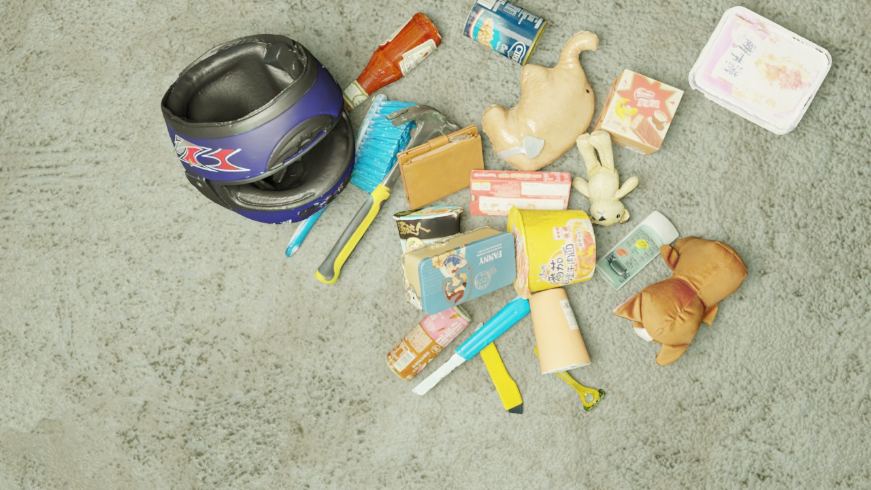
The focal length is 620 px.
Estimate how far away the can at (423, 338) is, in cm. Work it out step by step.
Edge pixels: (393, 372), (460, 307)
True span parallel to the image plane ≈ 14.9 cm
Apparent span = √((460 - 393)² + (372 - 307)²) = 93 px
Distance = focal length · true span / apparent span = 620 · 14.9 / 93 = 99.3 cm
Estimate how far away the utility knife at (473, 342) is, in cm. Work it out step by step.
Edge pixels: (413, 392), (527, 300)
True span parallel to the image plane ≈ 23.4 cm
Apparent span = √((527 - 413)² + (392 - 300)²) = 146 px
Distance = focal length · true span / apparent span = 620 · 23.4 / 146 = 99.4 cm
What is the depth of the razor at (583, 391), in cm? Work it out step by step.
Edge pixels: (533, 349), (604, 395)
True span parallel to the image plane ≈ 13.7 cm
Apparent span = √((604 - 533)² + (395 - 349)²) = 85 px
Distance = focal length · true span / apparent span = 620 · 13.7 / 85 = 99.9 cm
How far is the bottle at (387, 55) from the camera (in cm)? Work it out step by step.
Edge pixels: (344, 103), (434, 24)
True span parallel to the image plane ≈ 18.9 cm
Apparent span = √((434 - 344)² + (103 - 24)²) = 120 px
Distance = focal length · true span / apparent span = 620 · 18.9 / 120 = 97.7 cm
